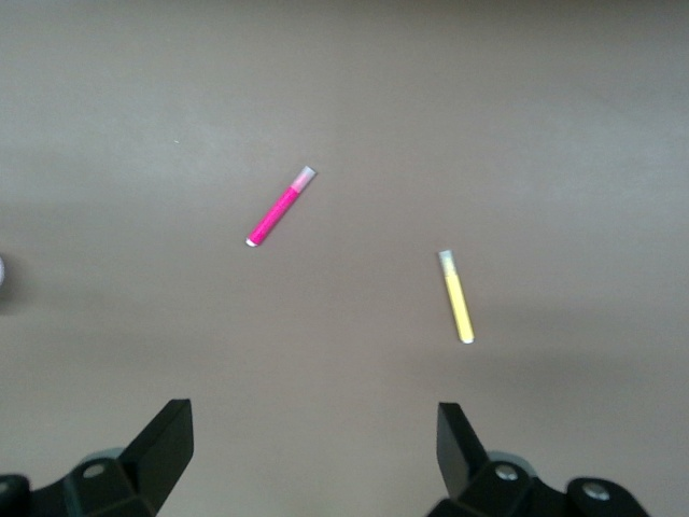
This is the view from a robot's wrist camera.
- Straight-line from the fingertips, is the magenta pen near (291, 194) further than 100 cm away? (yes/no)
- no
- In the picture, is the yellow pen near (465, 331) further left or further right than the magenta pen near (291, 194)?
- right
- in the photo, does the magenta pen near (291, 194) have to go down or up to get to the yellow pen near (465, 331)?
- down
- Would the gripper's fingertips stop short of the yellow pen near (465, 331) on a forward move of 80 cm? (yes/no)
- no
